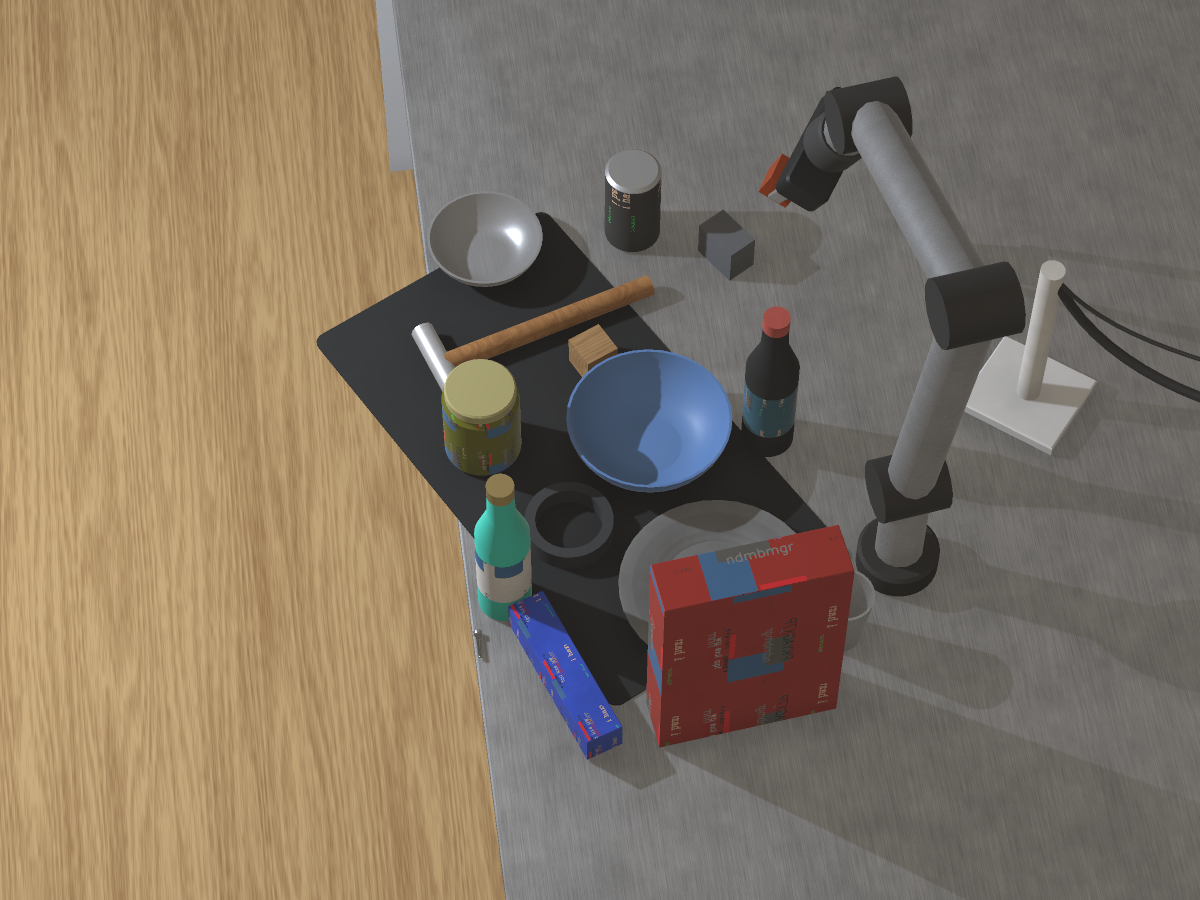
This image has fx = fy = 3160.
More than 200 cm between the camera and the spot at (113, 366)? Yes.
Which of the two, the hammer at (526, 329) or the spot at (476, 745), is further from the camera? The spot at (476, 745).
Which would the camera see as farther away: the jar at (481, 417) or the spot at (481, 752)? The spot at (481, 752).
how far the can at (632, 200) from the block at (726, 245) 13 cm.
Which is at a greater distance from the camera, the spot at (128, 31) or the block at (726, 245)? The spot at (128, 31).
